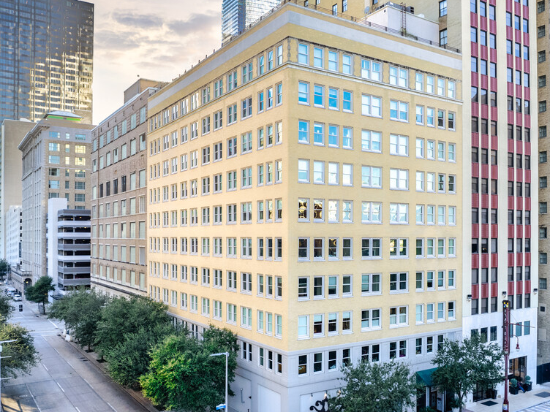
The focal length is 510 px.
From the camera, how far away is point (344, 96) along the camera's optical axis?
4174 centimetres

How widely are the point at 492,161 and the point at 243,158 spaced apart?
84.2 feet

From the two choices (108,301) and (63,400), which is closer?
(63,400)

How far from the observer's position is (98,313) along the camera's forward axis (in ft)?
204

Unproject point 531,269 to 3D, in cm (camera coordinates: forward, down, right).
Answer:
(5378, 703, 2821)

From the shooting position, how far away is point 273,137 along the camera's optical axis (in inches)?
1596

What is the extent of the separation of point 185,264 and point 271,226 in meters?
18.7

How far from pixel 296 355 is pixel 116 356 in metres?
17.3

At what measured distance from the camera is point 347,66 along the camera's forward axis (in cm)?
4210

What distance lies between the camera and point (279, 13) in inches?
1600

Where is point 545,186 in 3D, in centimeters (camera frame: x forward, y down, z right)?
(5762, -230, 3182)

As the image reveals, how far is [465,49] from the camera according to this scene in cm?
4916

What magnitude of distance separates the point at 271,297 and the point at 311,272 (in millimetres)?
3835

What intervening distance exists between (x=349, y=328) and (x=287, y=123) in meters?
17.1

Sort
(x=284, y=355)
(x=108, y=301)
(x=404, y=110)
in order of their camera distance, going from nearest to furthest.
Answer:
(x=284, y=355) → (x=404, y=110) → (x=108, y=301)

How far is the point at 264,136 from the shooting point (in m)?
41.9

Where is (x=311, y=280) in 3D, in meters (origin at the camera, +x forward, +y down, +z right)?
(38.86, 5.75, 2.87)

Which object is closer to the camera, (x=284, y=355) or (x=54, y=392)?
(x=284, y=355)

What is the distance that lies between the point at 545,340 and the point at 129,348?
4554 centimetres

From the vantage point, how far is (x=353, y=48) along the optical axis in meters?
42.5

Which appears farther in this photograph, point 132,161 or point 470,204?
point 132,161

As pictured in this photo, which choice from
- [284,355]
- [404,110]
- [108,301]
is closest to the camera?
[284,355]

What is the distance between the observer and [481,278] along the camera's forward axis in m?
49.0
